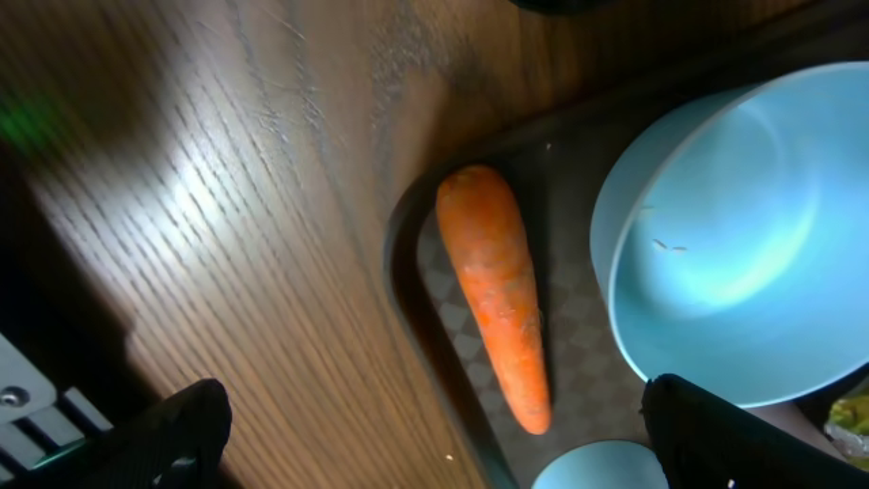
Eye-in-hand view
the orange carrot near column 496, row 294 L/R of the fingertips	right
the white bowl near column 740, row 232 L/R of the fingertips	right
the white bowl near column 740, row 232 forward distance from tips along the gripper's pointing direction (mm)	98
